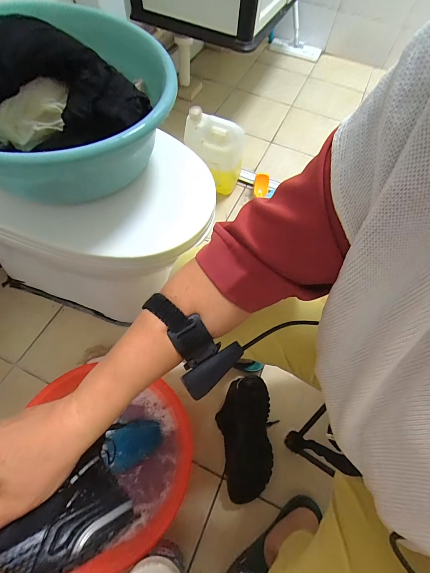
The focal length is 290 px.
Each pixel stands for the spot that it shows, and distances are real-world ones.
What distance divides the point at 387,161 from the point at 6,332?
3.242 feet

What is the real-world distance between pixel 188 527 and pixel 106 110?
81.4 cm

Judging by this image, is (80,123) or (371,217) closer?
(371,217)

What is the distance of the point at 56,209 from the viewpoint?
1.549ft

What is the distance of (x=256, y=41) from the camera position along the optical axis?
2.864 ft

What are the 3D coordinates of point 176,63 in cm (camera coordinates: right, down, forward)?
(-16.1, -93.8, 121.0)

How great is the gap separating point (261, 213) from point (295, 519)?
0.658m

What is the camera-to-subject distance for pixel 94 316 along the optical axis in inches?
33.35

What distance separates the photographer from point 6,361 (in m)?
0.778

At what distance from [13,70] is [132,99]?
14.9 cm

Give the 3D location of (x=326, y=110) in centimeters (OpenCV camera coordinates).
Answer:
(50.8, -80.1, 131.1)

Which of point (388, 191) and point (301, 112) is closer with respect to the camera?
point (388, 191)

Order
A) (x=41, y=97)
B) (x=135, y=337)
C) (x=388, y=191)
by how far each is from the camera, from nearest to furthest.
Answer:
(x=388, y=191) < (x=135, y=337) < (x=41, y=97)

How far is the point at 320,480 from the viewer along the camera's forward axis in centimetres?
67.0

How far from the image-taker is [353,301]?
228 millimetres

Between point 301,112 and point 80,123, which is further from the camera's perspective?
point 301,112

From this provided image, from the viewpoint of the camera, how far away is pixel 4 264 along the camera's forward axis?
0.809m

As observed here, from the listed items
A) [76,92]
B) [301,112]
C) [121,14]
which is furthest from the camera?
[301,112]

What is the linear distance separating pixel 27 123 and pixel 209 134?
0.590m

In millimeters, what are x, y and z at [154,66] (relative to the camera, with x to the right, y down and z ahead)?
(-98, -357, 467)

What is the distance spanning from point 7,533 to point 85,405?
0.325 feet

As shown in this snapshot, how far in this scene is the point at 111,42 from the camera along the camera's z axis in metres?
0.467

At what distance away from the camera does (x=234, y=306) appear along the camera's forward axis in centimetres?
29.5
